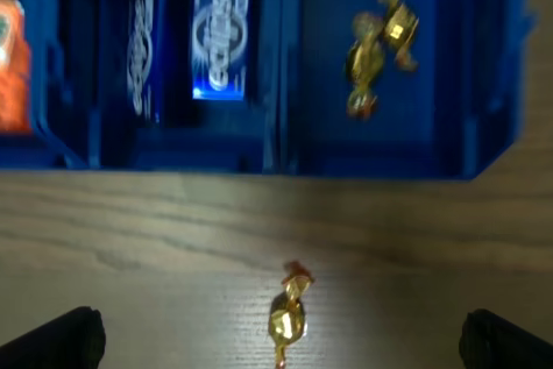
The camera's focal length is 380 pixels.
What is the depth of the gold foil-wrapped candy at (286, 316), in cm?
22.2
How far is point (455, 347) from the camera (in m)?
0.239
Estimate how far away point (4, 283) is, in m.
0.240
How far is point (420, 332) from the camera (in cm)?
23.9
